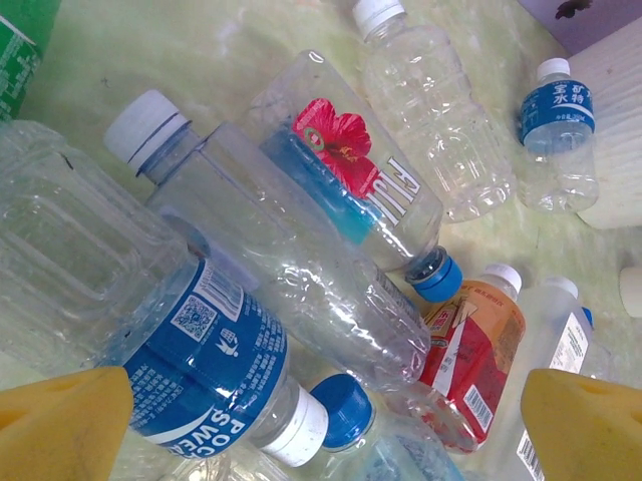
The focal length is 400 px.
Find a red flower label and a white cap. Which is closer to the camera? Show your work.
Red flower label: pixel (339, 139), depth ~ 20.3 cm
White cap: pixel (152, 119), depth ~ 15.5 cm
Comparison: 15.5 < 20.3
Closer to the camera: white cap
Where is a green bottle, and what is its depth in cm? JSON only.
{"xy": [25, 19], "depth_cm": 12.7}
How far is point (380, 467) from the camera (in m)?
0.196
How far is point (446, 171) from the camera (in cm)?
26.1
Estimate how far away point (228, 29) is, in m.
0.230
